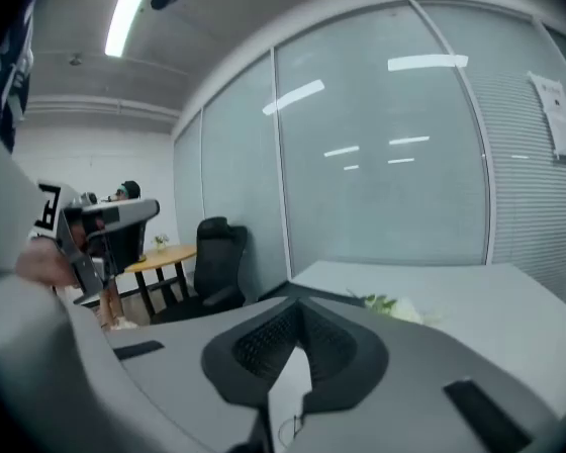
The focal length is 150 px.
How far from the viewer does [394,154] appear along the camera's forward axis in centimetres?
54.8

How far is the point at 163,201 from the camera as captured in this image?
2.198m

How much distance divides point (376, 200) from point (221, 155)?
4.387 feet

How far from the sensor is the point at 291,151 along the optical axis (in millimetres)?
877

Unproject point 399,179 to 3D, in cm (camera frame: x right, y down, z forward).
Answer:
(51.9, -21.1, 55.4)

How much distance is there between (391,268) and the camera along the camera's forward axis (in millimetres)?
581

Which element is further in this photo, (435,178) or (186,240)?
(186,240)

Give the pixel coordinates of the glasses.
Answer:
(289,426)

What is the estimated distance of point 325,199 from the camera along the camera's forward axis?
79.5cm

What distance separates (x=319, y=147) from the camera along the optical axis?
2.507 feet

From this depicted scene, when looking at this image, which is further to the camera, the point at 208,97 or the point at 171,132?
the point at 171,132

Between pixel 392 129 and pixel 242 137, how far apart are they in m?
1.064

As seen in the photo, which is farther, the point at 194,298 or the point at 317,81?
the point at 194,298

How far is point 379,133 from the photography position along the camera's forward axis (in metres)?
0.569

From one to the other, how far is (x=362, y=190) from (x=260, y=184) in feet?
2.257

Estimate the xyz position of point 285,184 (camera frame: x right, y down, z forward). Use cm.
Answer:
(1.4, -26.4, 94.1)

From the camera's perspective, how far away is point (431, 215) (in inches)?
19.28

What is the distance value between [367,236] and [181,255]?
1519mm
